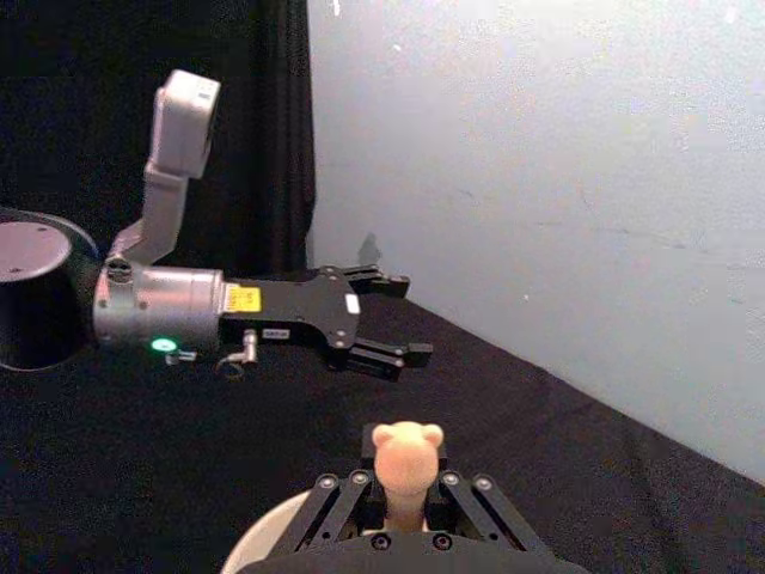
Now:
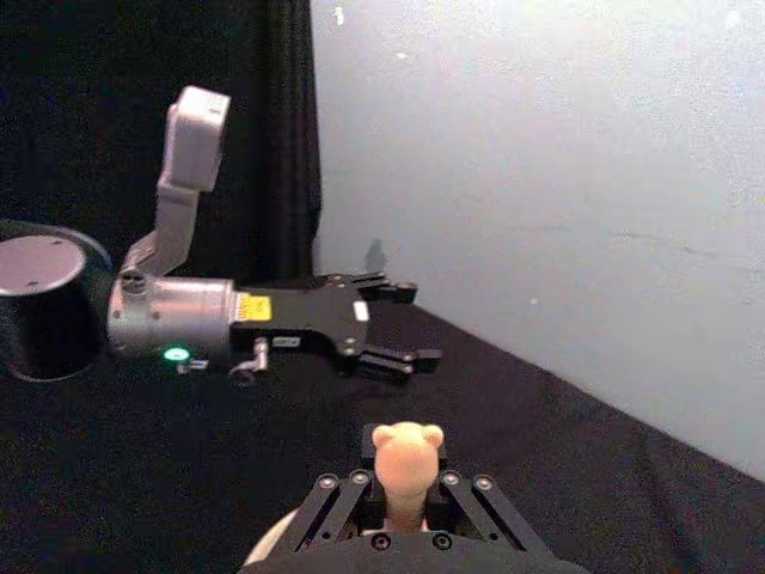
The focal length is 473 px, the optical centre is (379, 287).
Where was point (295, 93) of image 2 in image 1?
[290, 85]
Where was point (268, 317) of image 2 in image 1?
[258, 308]
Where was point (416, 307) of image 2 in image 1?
[408, 301]
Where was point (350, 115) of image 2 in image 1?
[346, 107]
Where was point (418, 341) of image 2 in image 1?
[410, 335]
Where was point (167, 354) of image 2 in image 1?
[155, 345]
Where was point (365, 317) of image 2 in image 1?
[356, 310]
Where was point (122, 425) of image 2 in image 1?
[109, 417]
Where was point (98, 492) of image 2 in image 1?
[83, 486]
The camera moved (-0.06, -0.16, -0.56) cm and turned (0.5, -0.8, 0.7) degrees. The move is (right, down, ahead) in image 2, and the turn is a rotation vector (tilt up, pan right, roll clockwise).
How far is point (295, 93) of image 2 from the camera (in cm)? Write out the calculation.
Same point in image 1: (290, 85)
Lens distortion: small
Corrected for the turn = (290, 85) rotated by (-0.5, 0.8, -0.7) degrees = (295, 91)
Shift in y = 91 - 93 = -2 px, too small to triangulate
Depth by eye ≈ 90.0 cm
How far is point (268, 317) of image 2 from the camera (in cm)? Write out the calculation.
Same point in image 1: (258, 308)
Lens distortion: small
Corrected for the turn = (258, 308) rotated by (-0.5, 0.8, -0.7) degrees = (265, 313)
Shift in y = 313 - 317 = -4 px, too small to triangulate
Depth by eye ≈ 33.3 cm
